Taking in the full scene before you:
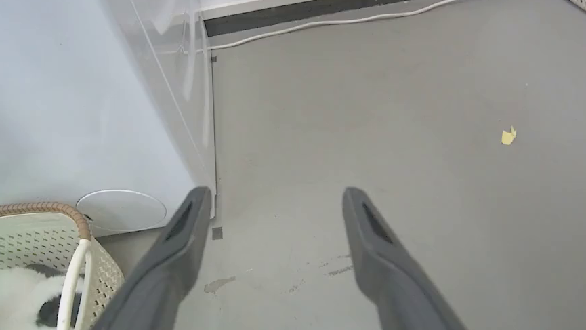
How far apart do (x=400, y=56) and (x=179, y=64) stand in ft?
1.613

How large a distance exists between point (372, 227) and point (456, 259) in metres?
0.437

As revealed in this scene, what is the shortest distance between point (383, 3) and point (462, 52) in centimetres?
23.2

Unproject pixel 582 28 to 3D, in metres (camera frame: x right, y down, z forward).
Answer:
(0.621, -0.293, 0.742)

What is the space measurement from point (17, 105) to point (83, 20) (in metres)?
0.111

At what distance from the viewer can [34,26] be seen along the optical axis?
221 millimetres

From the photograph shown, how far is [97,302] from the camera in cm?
33.1

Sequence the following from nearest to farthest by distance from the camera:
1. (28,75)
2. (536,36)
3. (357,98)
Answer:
(28,75)
(357,98)
(536,36)

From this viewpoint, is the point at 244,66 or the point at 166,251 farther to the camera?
the point at 244,66

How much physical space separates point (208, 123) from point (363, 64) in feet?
1.163

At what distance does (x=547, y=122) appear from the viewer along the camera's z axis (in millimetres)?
597

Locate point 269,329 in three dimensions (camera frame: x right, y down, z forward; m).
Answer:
(-0.030, 0.213, 0.418)

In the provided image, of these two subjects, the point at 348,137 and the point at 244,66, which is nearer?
the point at 348,137

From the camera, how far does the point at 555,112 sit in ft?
1.994

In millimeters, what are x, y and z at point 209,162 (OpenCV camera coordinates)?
(-130, -4, 503)

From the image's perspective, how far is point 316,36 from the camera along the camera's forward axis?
0.781m

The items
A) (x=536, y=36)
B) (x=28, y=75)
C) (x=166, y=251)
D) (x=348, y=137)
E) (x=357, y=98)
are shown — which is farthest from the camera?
(x=536, y=36)

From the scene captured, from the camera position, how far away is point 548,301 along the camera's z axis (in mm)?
425

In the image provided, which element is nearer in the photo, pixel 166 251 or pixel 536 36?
pixel 166 251

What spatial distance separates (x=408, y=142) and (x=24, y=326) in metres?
0.599

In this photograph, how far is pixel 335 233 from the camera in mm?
495

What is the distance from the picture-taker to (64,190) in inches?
14.34

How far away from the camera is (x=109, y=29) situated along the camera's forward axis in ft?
0.766
